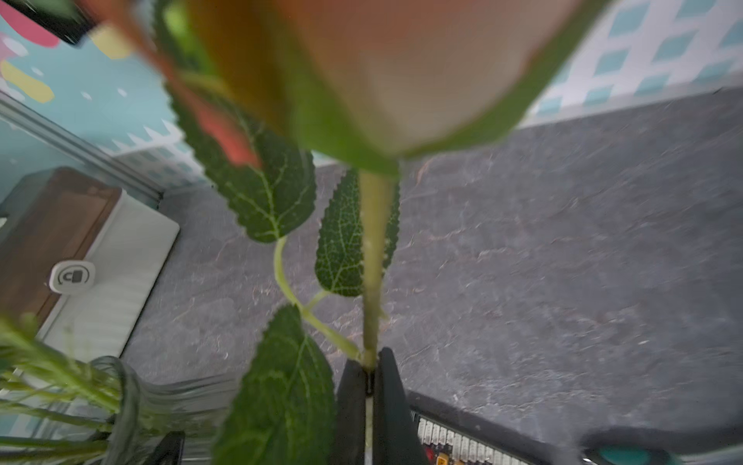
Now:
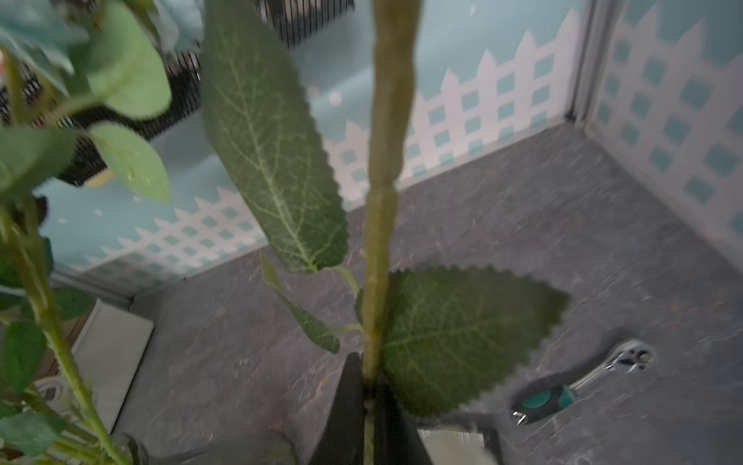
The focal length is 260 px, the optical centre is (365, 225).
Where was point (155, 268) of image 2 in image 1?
[184, 168]
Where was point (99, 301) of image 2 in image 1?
[125, 193]
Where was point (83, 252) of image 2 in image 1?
[110, 136]
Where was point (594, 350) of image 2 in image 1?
[727, 421]
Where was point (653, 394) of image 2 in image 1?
out of view
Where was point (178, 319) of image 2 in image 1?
[203, 227]
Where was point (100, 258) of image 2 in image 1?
[128, 146]
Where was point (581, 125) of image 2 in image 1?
out of view
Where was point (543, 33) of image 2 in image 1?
out of view
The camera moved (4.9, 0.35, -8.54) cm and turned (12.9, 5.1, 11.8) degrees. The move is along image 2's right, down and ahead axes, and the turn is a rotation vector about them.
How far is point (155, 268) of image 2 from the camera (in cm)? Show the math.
Same point in image 1: (184, 168)
Lens distortion: small
Without the rotation = (184, 168) rotated by (-12.9, -5.1, -11.8) degrees = (147, 268)
Parallax in x = 147 - 155 = -8 px, too small to triangulate
Depth ≈ 71.0 cm
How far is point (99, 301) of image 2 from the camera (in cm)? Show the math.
Same point in image 1: (125, 193)
Lens distortion: small
Without the rotation = (125, 193) rotated by (-12.9, -5.1, -11.8) degrees = (77, 309)
Parallax in x = 77 - 99 = -22 px
Pixels from centre = 77 - 365 = -288 px
Depth = (focal length · move right - pixels from centre · move ahead) / parallax = (260 · 4.9 - (-288) · (-8.54)) / (-22) = (1274 - 2459.52) / (-22) = -1185.52 / (-22) = 53.9 cm
